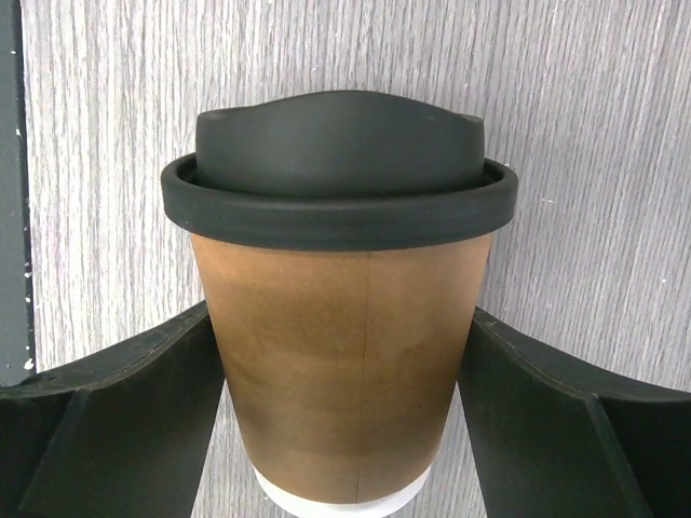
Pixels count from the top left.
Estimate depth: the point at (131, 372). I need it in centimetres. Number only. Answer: 8.0
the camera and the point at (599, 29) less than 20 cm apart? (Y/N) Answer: Y
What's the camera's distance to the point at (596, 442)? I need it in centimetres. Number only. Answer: 6.2
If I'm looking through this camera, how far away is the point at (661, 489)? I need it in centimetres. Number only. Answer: 5.4
